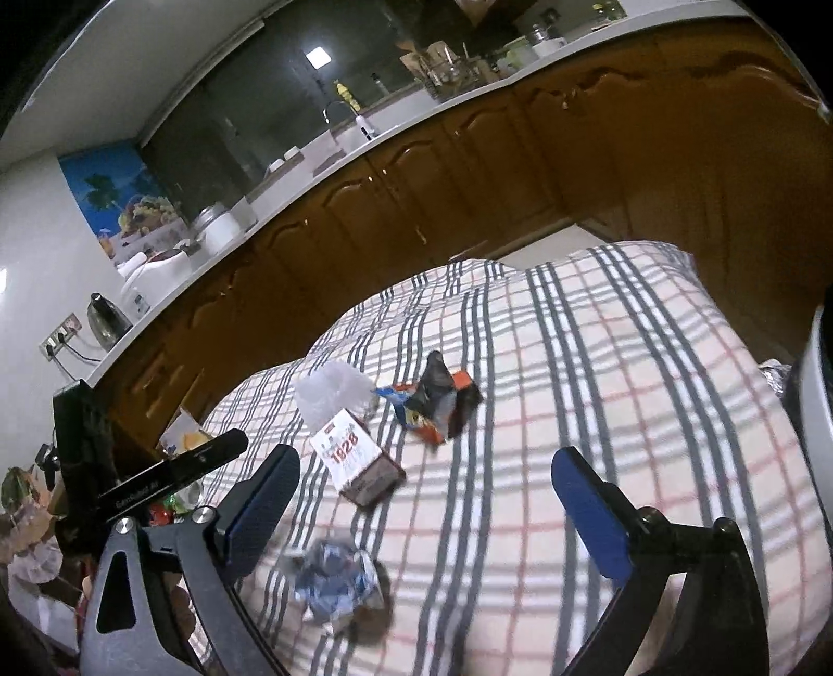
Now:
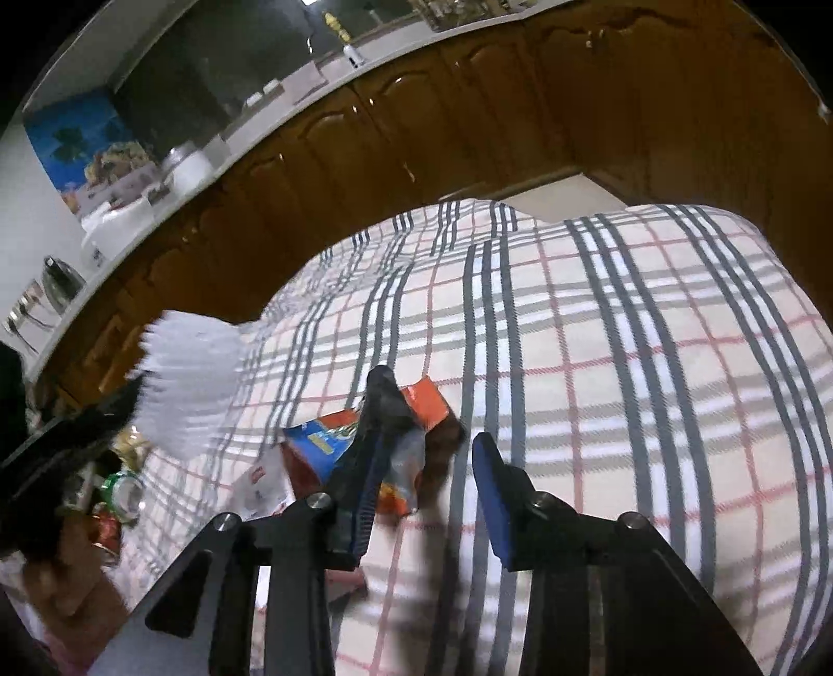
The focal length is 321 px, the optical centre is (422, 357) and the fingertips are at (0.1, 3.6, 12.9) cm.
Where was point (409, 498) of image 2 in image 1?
[444, 432]
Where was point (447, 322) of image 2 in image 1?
[452, 337]
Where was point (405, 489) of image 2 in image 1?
[442, 427]
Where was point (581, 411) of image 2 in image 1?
[524, 368]
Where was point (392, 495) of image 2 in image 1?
[434, 429]
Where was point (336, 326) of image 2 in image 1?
[380, 347]
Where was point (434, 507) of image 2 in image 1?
[458, 439]
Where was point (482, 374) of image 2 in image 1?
[472, 360]
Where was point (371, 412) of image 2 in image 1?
[425, 383]
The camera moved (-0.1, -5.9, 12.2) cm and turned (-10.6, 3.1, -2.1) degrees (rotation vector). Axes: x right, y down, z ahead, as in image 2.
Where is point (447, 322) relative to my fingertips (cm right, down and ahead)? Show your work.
Same point in image 1: (452, 337)
Lens distortion: small
Without the rotation = (452, 337) rotated by (10.6, -3.1, 2.1) degrees = (437, 277)
Disparity in y = 277 - 322 = -45 px
Pixels from centre = 277 - 357 = -80 px
Depth = (focal length * move down - pixels from centre * move ahead) / disparity = (321 * (-5.9) - (-80) * 12.2) / (-45) = (-1893.9 - (-976)) / (-45) = -917.9 / (-45) = 20.4 cm
Right of the camera = (x - centre x) * depth / focal length = (447 - 422) * 20.4 / 321 = 1.6 cm
Down from the camera = (y - centre y) * depth / focal length = (322 - 357) * 20.4 / 321 = -2.2 cm
From the fingertips = (right, down, depth) - fingertips = (1.6, -2.2, 20.4) - (0.1, 3.6, 12.9) = (1.5, -5.8, 7.5) cm
Between the fingers? no
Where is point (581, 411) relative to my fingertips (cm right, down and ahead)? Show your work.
Same point in image 1: (524, 368)
Lens distortion: large, but it mostly cancels out here
Without the rotation = (524, 368) rotated by (10.6, -3.1, 2.1) degrees = (507, 312)
Disparity in y = 312 - 411 = -99 px
Pixels from centre = 312 - 357 = -45 px
Depth = (focal length * move down - pixels from centre * move ahead) / disparity = (321 * (-5.9) - (-45) * 12.2) / (-99) = (-1893.9 - (-549)) / (-99) = -1344.9 / (-99) = 13.6 cm
Right of the camera ~ 7.5 cm
Down from the camera ~ 2.5 cm
From the fingertips = (right, down, depth) - fingertips = (7.5, 2.5, 13.6) - (0.1, 3.6, 12.9) = (7.4, -1.1, 0.7) cm
Between the fingers? no
